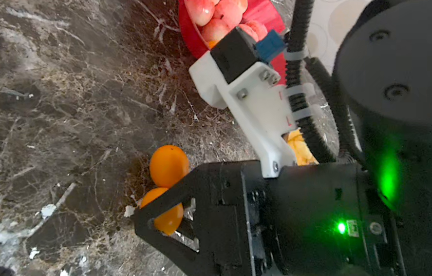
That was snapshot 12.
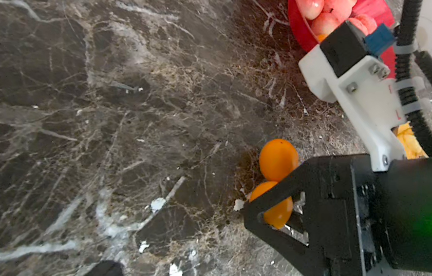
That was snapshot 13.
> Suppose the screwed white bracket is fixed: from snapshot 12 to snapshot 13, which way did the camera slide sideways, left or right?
left
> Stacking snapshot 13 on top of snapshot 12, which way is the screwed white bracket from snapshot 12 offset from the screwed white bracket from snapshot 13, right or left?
left
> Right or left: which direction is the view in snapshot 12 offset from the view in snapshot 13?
right
